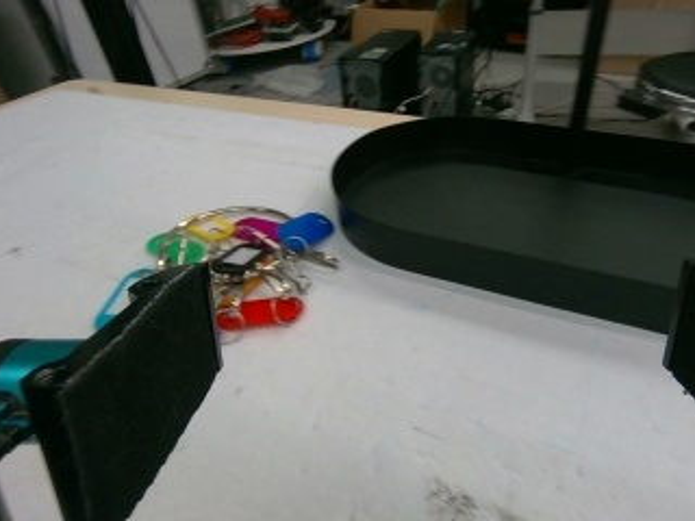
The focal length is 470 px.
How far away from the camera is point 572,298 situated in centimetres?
23.0

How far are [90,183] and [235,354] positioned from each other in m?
0.253

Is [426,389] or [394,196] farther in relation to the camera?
[394,196]

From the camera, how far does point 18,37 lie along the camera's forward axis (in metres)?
1.941

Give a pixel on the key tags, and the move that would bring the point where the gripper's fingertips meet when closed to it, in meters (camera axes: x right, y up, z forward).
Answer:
(239,265), offset (-0.080, 0.005, 0.165)

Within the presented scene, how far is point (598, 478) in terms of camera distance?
171mm

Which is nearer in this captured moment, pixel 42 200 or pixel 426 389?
pixel 426 389

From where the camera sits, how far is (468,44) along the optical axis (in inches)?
68.27

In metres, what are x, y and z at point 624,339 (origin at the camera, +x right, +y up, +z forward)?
(0.136, -0.039, 0.219)

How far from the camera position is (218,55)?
262.8cm

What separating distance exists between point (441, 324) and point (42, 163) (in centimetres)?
40.5

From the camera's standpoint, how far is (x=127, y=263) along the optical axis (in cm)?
31.5

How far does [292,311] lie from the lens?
0.845 ft

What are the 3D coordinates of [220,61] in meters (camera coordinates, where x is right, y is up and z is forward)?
(-0.696, 1.104, 2.682)

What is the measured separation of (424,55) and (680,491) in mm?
1783

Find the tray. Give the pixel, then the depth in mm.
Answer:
(583, 218), 294 mm

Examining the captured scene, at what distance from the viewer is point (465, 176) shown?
0.349 m

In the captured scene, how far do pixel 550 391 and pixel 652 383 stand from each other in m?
0.046

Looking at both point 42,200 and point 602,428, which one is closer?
point 602,428
